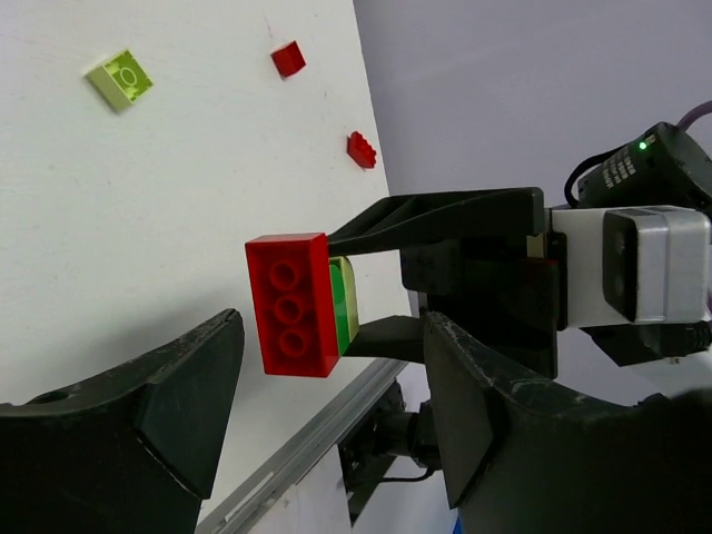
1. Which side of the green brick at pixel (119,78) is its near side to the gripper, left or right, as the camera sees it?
right
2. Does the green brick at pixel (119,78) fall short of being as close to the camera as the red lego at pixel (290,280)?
yes
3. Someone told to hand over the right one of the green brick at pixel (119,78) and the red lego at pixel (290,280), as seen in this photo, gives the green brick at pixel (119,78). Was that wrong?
yes
